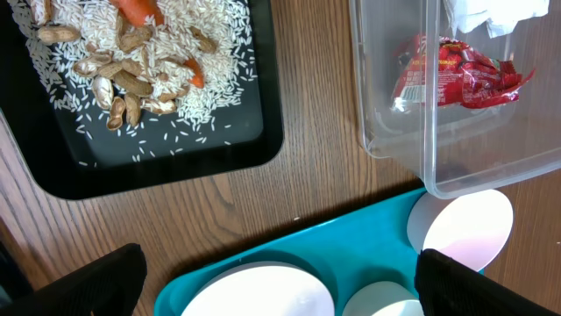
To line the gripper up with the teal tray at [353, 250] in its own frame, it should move 8.8cm to the right and 18.0cm down.
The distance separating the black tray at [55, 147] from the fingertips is 22.7cm.
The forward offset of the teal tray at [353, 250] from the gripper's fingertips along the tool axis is 19.1cm.
